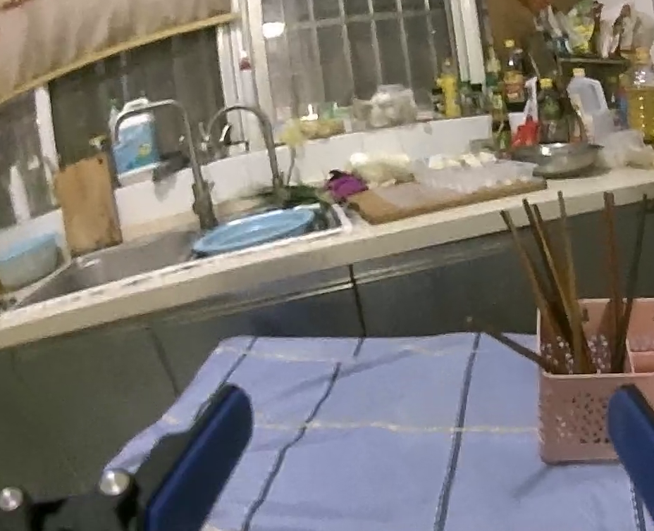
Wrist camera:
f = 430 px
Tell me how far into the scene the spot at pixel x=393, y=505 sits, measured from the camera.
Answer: The spot at pixel x=393, y=505 lies at roughly 32.2 centimeters from the camera.
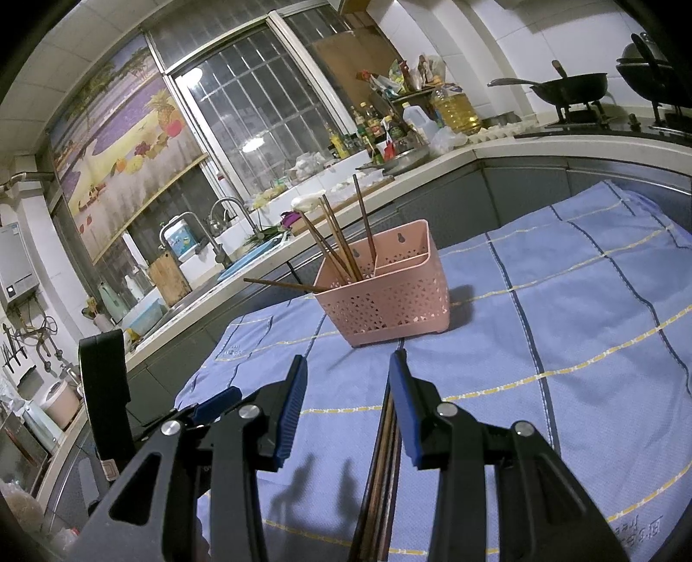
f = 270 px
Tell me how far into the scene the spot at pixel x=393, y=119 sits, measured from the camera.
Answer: The spot at pixel x=393, y=119 lies at roughly 101.1 centimeters from the camera.
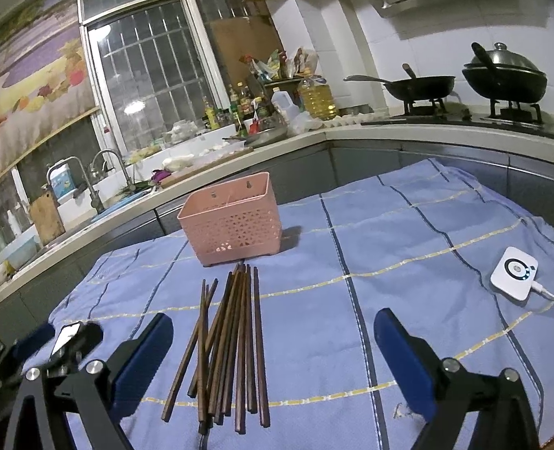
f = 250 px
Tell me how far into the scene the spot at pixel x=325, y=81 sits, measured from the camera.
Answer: The spot at pixel x=325, y=81 lies at roughly 109.5 centimeters from the camera.
